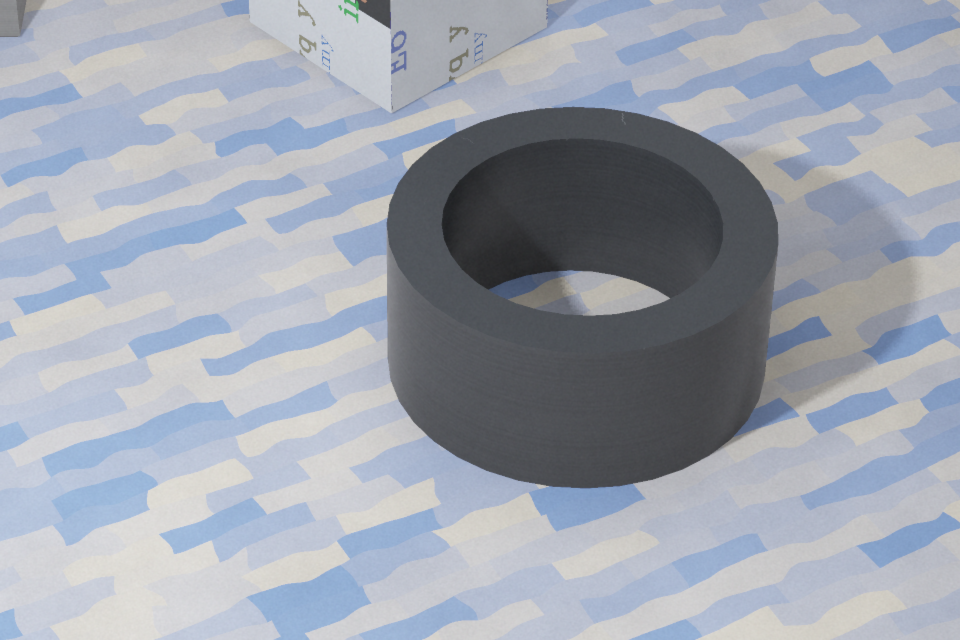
Input: Are the camera and pixel x=380, y=151 more than 120 cm apart? Answer in JSON.
Output: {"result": false}
Input: Estimate the distance from the camera to pixel x=666, y=325. (Unit: centimeters) Answer in JSON.
Output: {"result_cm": 75.8}
Input: From where this photo was taken, how far away is pixel x=516, y=5 (centimeters)? Answer in JSON.
Output: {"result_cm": 92.3}
Input: How much extra distance from the camera does pixel x=674, y=16 have compared with pixel x=446, y=287 (centimeters)? Answer in JSON.
Output: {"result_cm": 17.9}
Input: What's the as-the-crow-flies distance from pixel x=475, y=288 to pixel x=666, y=325 (centimeters)? Answer in JSON.
Output: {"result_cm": 5.1}
Input: How far is pixel x=516, y=5 located from pixel x=446, y=287 (centimeters)? Answer in JSON.
Output: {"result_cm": 18.1}
